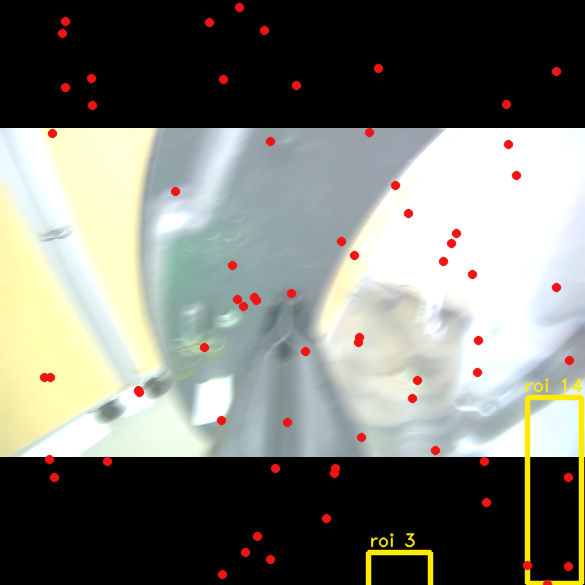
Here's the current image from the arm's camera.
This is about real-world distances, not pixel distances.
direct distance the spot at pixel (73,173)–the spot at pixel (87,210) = 7.1cm
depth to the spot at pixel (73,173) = 40.6cm
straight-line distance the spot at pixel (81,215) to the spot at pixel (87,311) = 21.8cm
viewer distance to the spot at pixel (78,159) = 39.9cm
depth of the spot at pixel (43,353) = 48.5cm
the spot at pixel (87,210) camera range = 43.8cm
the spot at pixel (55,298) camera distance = 46.1cm
